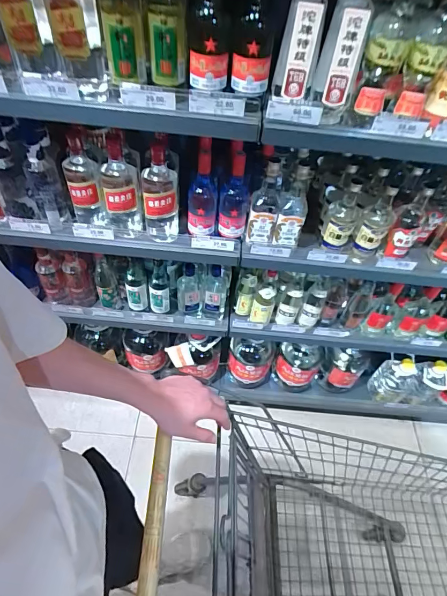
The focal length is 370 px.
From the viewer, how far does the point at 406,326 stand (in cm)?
117.1

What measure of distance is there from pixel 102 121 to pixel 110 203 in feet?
0.77

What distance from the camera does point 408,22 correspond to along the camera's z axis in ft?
1.94

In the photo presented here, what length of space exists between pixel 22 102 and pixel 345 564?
1256 mm

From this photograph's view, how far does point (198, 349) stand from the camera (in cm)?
131.5

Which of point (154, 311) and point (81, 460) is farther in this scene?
point (154, 311)

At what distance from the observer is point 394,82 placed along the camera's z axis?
28.27 inches

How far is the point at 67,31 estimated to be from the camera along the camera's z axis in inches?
24.14

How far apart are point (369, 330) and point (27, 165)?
1.06m

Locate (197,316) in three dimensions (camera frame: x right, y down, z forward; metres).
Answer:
(-0.085, 0.060, 1.212)

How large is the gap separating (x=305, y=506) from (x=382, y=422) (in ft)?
2.37

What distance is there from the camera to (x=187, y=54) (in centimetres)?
67.7

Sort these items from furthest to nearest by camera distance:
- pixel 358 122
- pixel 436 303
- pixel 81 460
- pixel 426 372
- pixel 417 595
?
pixel 426 372
pixel 436 303
pixel 417 595
pixel 358 122
pixel 81 460

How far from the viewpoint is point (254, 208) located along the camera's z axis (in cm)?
87.1

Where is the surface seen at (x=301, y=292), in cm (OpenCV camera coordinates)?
(23.2, -1.5, 110.6)

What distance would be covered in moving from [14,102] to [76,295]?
58.7cm

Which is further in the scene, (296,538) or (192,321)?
(192,321)

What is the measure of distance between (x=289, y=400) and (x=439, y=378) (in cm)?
55.7

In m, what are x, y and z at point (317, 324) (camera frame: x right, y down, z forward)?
(0.305, 0.087, 1.213)

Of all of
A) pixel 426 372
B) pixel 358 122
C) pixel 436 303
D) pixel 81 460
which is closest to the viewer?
pixel 81 460

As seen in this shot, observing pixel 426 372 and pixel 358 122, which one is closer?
pixel 358 122

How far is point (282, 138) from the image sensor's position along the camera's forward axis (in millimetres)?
700

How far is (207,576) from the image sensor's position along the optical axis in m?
1.20
